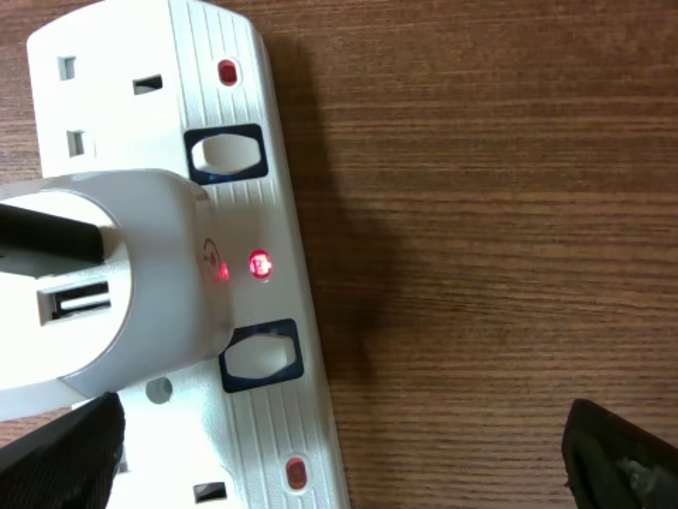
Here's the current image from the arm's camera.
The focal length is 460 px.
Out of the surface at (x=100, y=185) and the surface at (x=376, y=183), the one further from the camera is the surface at (x=376, y=183).
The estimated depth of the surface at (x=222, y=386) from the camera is 12 centimetres.
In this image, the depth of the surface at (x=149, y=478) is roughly 12 centimetres.
